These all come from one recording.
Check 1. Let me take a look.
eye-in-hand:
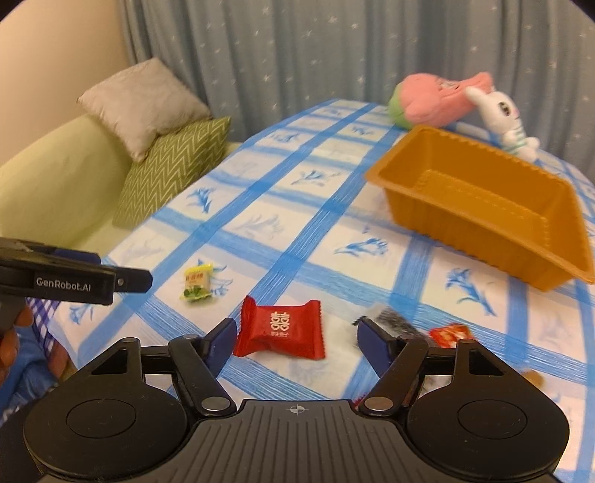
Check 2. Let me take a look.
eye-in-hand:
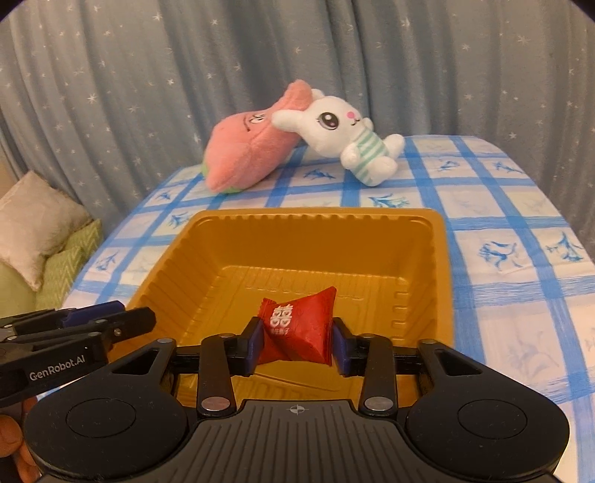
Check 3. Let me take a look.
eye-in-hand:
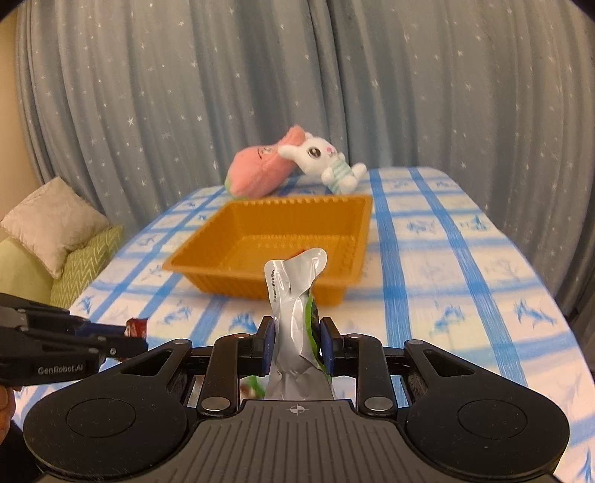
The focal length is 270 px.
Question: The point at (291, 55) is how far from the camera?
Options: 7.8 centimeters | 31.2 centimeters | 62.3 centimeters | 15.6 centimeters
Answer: 62.3 centimeters

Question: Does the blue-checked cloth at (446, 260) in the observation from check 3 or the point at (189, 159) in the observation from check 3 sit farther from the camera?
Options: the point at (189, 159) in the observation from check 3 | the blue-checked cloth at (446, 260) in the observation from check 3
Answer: the point at (189, 159) in the observation from check 3

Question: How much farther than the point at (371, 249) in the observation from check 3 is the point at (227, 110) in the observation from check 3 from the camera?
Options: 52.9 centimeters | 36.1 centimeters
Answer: 36.1 centimeters

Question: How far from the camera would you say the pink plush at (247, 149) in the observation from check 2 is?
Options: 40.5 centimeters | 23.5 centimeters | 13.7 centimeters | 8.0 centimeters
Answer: 40.5 centimeters

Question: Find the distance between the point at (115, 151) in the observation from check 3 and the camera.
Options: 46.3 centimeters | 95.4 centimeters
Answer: 95.4 centimeters

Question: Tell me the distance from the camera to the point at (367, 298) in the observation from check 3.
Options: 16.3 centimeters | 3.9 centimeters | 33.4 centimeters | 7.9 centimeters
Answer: 33.4 centimeters

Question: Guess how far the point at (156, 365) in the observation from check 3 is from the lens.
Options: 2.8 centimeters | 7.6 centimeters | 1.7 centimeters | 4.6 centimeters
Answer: 7.6 centimeters

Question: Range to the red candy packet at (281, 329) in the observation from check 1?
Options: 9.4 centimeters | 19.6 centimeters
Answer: 19.6 centimeters

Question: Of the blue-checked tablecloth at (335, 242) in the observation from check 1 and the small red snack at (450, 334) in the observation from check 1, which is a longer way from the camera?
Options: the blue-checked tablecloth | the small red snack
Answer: the blue-checked tablecloth

